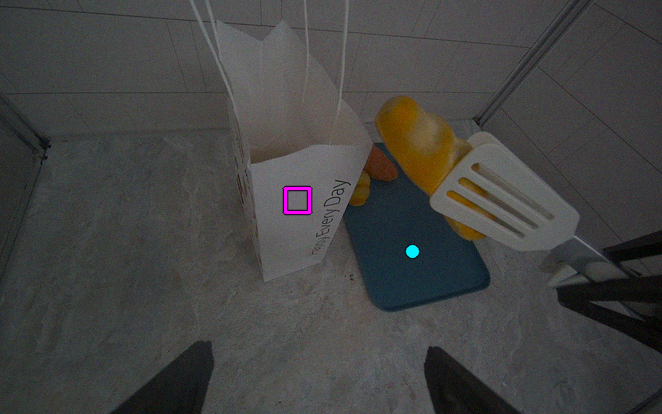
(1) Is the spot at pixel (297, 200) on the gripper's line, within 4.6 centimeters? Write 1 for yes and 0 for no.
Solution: 1
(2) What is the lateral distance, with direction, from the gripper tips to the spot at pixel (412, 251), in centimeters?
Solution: Right 20 centimeters.
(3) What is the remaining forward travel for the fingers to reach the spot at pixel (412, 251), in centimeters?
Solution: Roughly 34 centimeters.
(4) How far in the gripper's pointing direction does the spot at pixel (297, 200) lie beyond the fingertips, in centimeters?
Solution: Roughly 16 centimeters.
